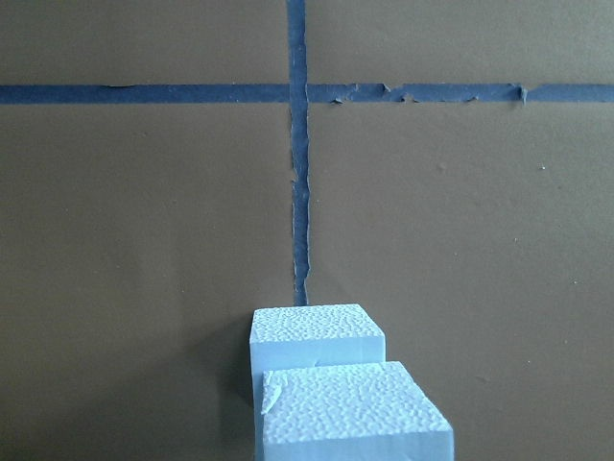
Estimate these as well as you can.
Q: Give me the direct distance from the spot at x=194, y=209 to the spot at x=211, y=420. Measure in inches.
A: 4.7 inches.
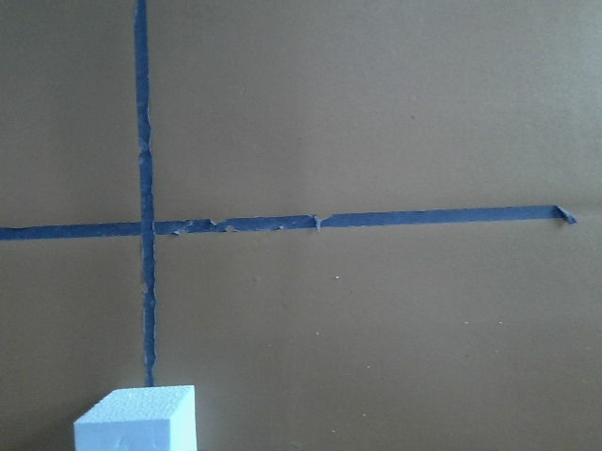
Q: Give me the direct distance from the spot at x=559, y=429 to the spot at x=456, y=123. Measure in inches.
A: 10.6 inches.
